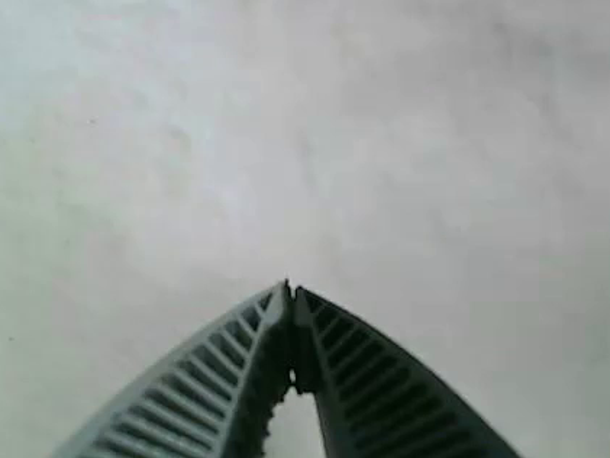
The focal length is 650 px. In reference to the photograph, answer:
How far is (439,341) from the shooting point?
0.149 m

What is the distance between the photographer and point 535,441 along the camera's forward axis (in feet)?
0.461

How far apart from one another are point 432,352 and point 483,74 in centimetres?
6.8

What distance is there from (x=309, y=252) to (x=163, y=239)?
4.0 centimetres

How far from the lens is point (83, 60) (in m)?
0.191

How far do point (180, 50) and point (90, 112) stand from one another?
31 mm

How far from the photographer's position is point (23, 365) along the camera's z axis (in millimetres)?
178

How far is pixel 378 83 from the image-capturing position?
16.4cm

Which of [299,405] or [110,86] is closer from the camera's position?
[299,405]

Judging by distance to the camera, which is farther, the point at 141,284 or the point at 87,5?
the point at 87,5

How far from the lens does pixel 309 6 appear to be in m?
0.174

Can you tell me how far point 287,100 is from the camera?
0.559 feet

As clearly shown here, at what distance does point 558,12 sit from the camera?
154 mm

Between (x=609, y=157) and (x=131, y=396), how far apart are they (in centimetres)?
11.3

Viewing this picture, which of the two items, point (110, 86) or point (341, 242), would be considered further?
point (110, 86)

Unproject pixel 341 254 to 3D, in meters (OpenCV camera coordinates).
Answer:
(0.009, 0.006, 0.159)

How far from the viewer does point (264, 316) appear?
11.7cm

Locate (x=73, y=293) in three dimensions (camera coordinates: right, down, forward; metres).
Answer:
(-0.061, 0.017, 0.178)

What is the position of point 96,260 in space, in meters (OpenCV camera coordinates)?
(-0.055, 0.008, 0.178)

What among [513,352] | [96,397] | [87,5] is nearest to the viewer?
[513,352]

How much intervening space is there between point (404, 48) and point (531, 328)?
2.94 inches

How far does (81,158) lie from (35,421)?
2.74 inches

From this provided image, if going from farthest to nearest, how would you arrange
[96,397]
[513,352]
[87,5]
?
[87,5]
[96,397]
[513,352]
